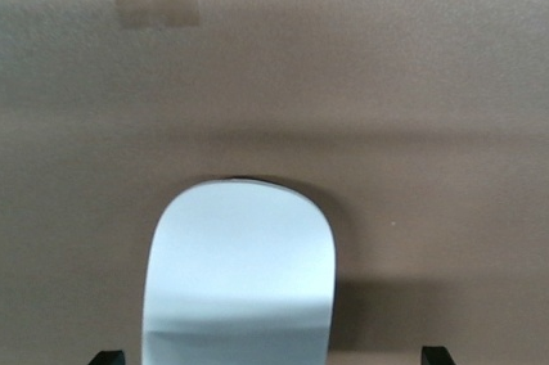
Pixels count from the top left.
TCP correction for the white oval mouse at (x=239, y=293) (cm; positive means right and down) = -1.1, -2.4
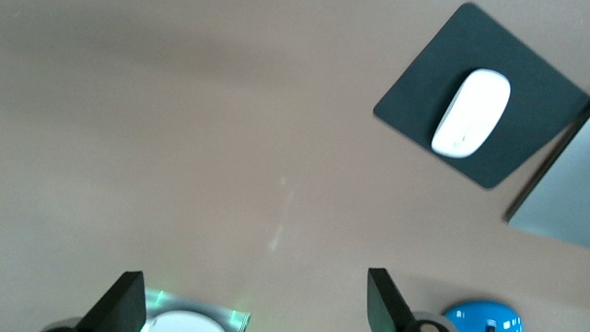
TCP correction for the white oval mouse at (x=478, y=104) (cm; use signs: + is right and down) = +23.1, -7.2
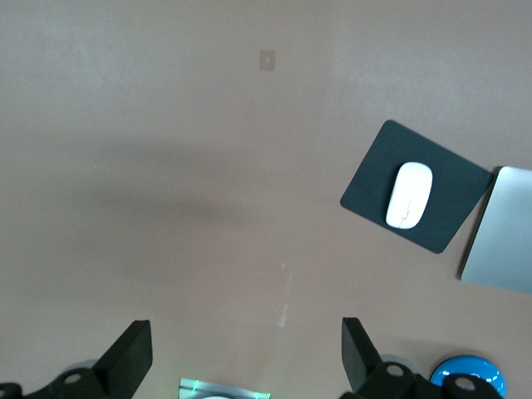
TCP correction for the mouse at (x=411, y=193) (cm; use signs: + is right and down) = +23.9, -4.7
